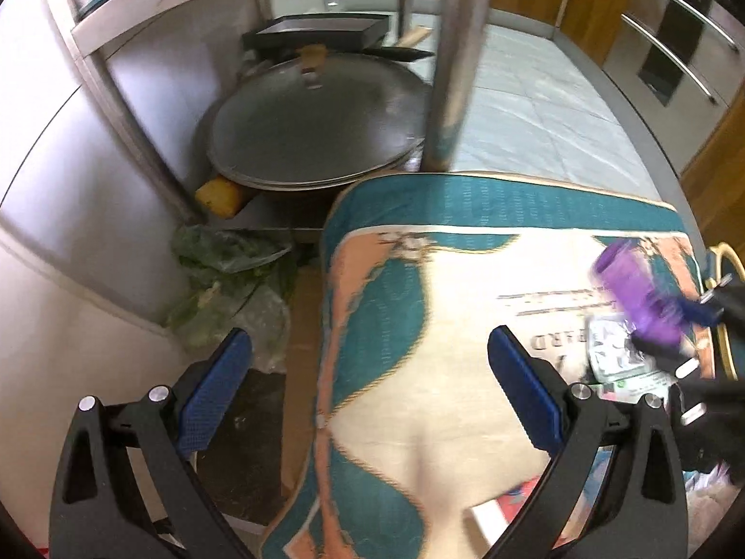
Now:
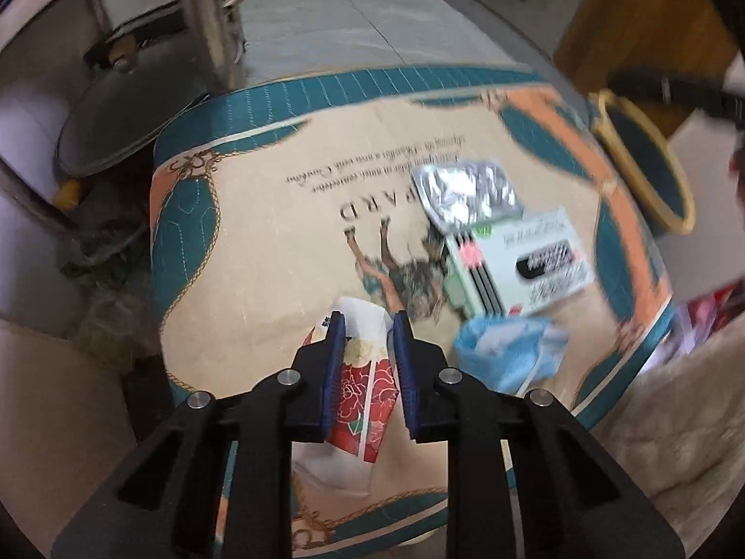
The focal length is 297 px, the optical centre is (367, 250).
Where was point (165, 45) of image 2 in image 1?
[348, 65]
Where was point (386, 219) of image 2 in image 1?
[563, 356]
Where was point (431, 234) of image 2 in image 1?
[587, 375]
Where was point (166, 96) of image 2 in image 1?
[362, 136]
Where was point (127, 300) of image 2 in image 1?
[250, 317]
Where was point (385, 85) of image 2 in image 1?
[577, 212]
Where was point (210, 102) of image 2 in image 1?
[426, 175]
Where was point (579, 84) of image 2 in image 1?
[695, 211]
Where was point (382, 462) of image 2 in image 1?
hidden
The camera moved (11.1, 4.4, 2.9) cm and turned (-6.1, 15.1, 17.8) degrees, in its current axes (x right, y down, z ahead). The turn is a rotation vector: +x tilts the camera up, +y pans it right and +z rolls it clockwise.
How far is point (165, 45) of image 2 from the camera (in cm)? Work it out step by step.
In image 1: (348, 65)
Lens distortion: too large to triangulate
Depth ≈ 31.1 cm
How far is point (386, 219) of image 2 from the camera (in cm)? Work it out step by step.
In image 1: (563, 356)
Lens distortion: too large to triangulate
Depth ≈ 21.7 cm
